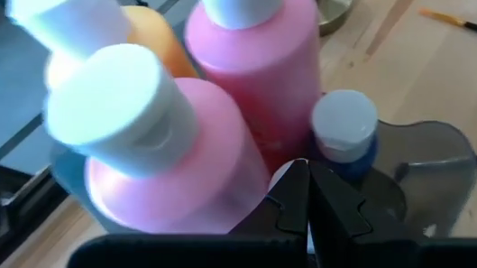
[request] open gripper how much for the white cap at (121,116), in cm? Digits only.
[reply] 3.2
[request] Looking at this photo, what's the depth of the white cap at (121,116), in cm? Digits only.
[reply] 6.3
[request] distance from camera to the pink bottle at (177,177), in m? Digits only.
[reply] 0.080
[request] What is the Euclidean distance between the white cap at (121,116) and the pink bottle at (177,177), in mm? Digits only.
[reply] 24
